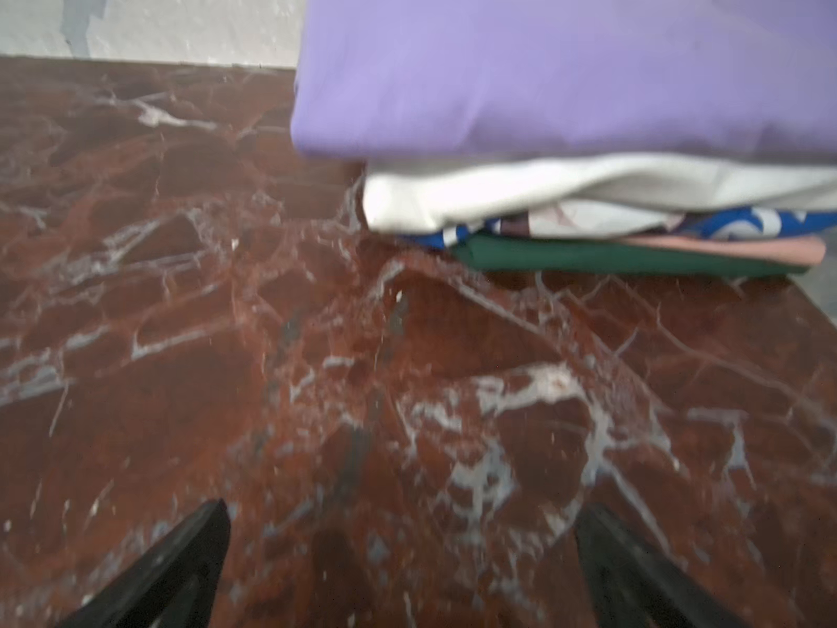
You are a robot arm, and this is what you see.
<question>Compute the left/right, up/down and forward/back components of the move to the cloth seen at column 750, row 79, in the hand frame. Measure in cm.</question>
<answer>right: 12.1 cm, up: 10.1 cm, forward: 7.8 cm</answer>
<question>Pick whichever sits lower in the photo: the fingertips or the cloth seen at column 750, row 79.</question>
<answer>the fingertips</answer>
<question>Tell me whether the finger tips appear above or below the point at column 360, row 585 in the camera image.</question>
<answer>above</answer>
